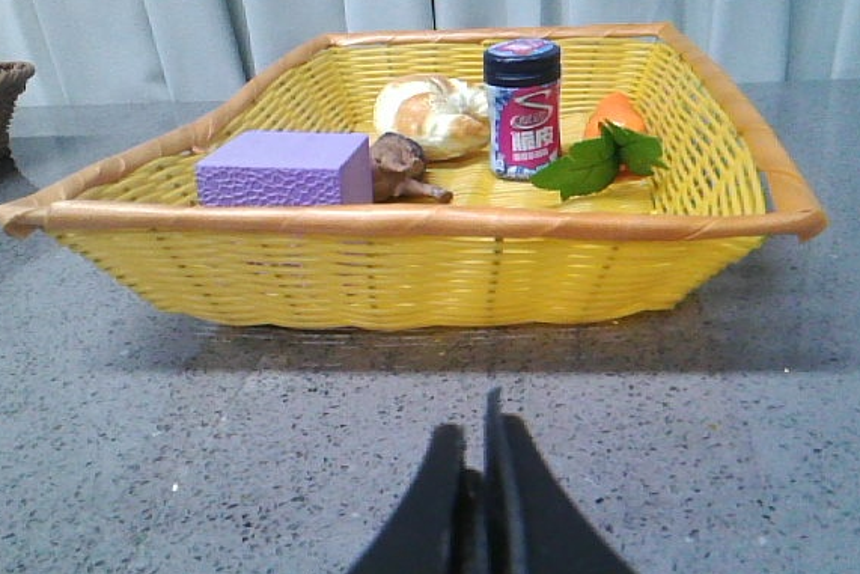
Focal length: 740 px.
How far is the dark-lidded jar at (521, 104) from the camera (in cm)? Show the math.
True size ≈ 8.5 cm
Opposite edges: (521, 38), (521, 178)
Apparent size = 178 - 38 = 140 px
Distance = focal length * true size / apparent size = 740 * 8.5 / 140 = 44.9 cm
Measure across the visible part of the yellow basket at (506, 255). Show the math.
True size ≈ 29.5 cm
Opposite edges: (34, 193), (794, 167)
Apparent size = sqrt((794 - 34)^2 + (193 - 167)^2) = 760 px
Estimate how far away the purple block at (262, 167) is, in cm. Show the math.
True size ≈ 7.5 cm
Opposite edges: (198, 167), (371, 167)
Apparent size = 371 - 198 = 173 px
Distance = focal length * true size / apparent size = 740 * 7.5 / 173 = 32.1 cm
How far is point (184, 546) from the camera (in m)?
0.22
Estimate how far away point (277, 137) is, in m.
0.34
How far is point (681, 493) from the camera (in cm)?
22.7
